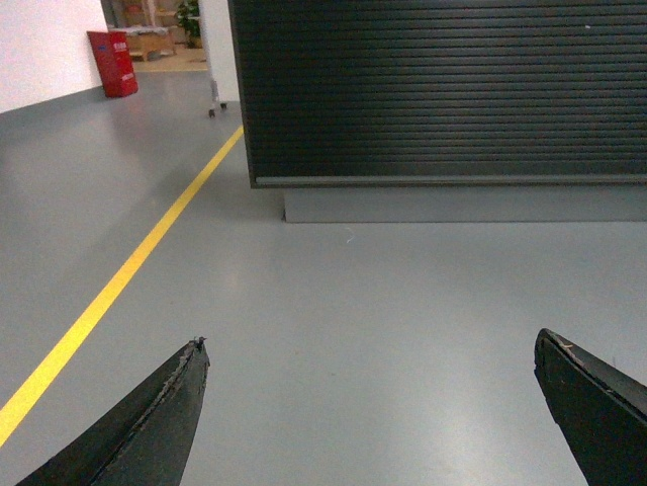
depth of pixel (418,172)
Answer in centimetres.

Close to 121.0 cm.

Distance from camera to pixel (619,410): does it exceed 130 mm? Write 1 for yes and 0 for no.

0

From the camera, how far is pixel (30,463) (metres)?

Pixel (30,463) sits about 0.656 m away.

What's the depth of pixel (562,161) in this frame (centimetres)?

I'd estimate 118.6 cm.

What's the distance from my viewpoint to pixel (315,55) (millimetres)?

I'd say 1060 mm.

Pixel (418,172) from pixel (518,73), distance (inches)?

Roughly 14.4 in in a straight line.

